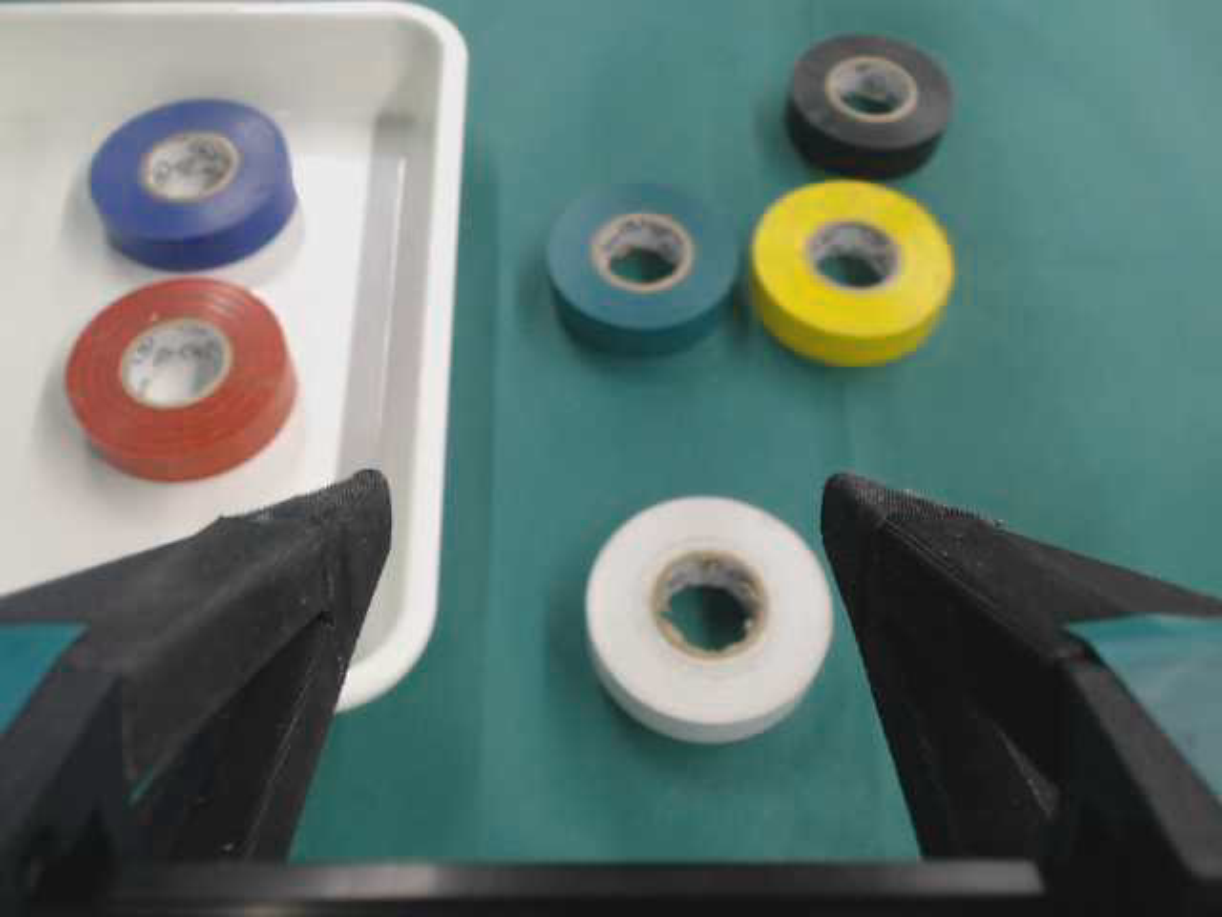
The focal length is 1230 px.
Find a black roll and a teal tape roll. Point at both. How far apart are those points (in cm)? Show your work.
Black roll: pixel (867, 115), depth ≈ 50.1 cm
Teal tape roll: pixel (621, 310), depth ≈ 44.5 cm
Offset in the image plane ≈ 13.3 cm
Depth offset = 50.1 - 44.5 = 5.6 cm
Straight-line distance = sqrt(offset in the image plane^2 + depth offset^2) = sqrt(13.3^2 + 5.6^2) = 14.4 cm
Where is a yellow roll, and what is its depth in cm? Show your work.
Pixel: (837, 323)
Opposite edges: (753, 274), (953, 274)
Size in the image = 953 - 753 = 200 px
Real size ≈ 7.5 cm
Depth = focal length * real size / size in the image = 1230 * 7.5 / 200 = 46.1 cm
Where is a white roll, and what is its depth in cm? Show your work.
Pixel: (690, 692)
Opposite edges: (709, 497), (709, 742)
Size in the image = 742 - 497 = 245 px
Real size ≈ 8.0 cm
Depth = focal length * real size / size in the image = 1230 * 8.0 / 245 = 40.2 cm
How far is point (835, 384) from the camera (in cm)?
45.4
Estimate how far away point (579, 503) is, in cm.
42.7
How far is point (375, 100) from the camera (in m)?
0.513
